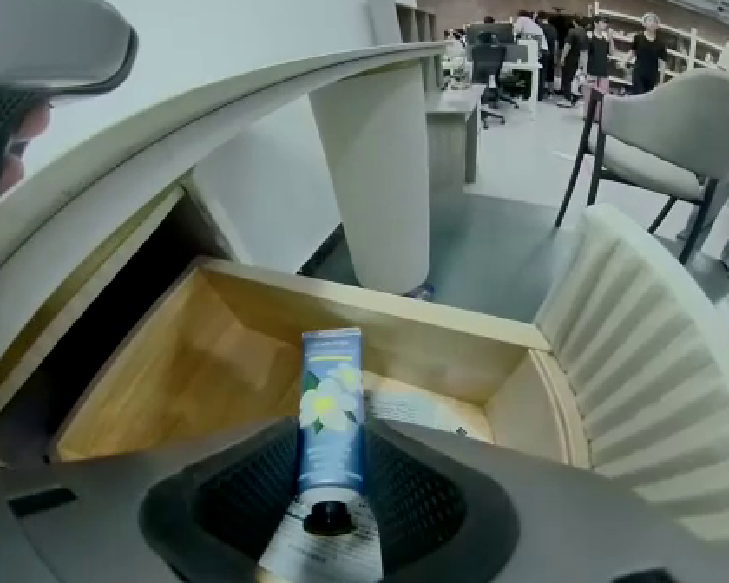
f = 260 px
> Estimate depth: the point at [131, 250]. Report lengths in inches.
4.4
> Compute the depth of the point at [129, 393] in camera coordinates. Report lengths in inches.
6.0
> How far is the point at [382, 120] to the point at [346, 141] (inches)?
3.7
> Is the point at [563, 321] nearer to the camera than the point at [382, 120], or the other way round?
point at [563, 321]
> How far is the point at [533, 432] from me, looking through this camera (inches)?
4.5
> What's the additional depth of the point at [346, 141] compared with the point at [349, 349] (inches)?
16.6
